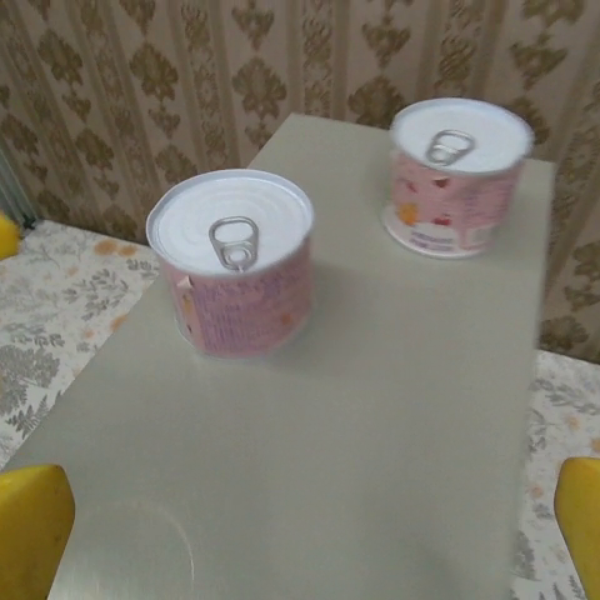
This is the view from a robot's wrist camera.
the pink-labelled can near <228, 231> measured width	66 mm
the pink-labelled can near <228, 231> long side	93 mm
